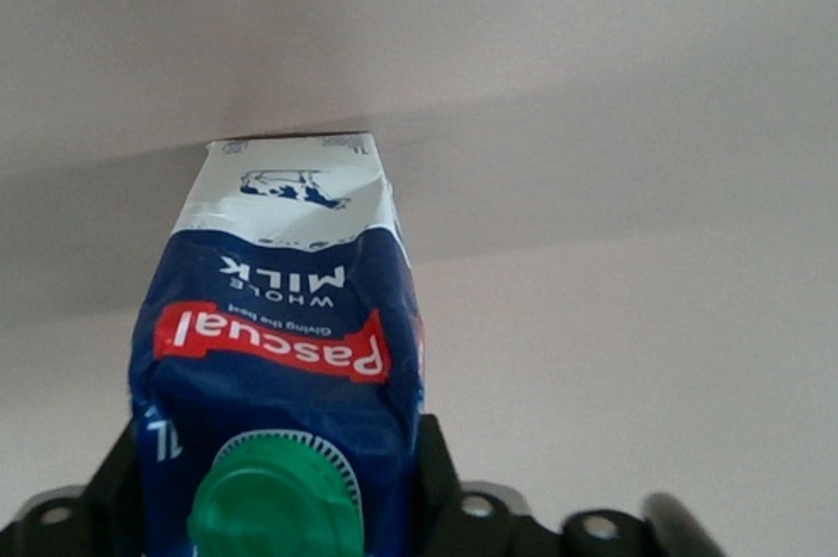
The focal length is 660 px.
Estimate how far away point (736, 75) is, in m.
0.289
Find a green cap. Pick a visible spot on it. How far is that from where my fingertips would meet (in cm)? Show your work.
Where the fingertips would meet: at (283, 442), depth ~ 16.4 cm
Green cap: at (276, 530), depth ~ 12.4 cm
Ahead = object depth - fingertip depth = 12.4 - 16.4 = -4.0 cm
Right of the fingertips ~ 0.1 cm
Down from the fingertips ~ 0.2 cm
Straight-line distance = sqrt(ahead**2 + right**2 + down**2) = sqrt((-4.0)**2 + 0.1**2 + 0.2**2) = 4.0 cm
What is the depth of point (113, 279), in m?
0.330
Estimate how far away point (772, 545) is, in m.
0.458
